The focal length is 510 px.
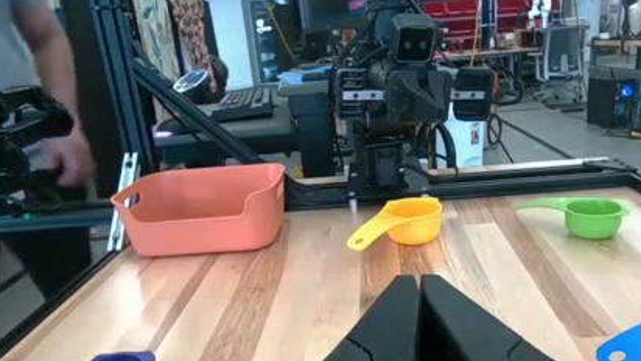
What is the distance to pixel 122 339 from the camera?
0.472 metres

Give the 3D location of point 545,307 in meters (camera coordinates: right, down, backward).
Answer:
(0.207, 0.116, -0.439)

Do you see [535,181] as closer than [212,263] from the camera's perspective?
No

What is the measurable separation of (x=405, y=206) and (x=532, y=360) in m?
0.577

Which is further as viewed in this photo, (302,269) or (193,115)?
(193,115)

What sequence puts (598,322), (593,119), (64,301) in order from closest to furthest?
1. (598,322)
2. (64,301)
3. (593,119)

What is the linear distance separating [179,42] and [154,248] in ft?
18.351

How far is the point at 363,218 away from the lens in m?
0.721

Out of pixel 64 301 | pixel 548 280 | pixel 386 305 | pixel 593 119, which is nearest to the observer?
pixel 386 305

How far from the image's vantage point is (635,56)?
15.969ft

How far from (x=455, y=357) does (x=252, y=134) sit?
1123mm

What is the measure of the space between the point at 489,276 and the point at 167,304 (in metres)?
0.337

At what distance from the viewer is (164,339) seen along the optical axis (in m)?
0.464

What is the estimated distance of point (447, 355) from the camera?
0.246 feet

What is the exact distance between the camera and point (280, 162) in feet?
3.955

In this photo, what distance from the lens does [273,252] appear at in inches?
25.00

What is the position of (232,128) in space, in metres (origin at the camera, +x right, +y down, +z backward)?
(-0.199, -0.118, -1.204)

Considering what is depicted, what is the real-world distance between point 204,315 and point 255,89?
121.6 centimetres

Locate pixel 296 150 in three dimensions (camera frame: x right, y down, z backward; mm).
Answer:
(-53, -69, -1206)

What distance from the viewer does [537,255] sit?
542 millimetres

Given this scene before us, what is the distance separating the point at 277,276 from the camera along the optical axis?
0.569m

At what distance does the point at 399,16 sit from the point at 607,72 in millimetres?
5193

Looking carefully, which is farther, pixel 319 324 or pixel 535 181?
pixel 535 181
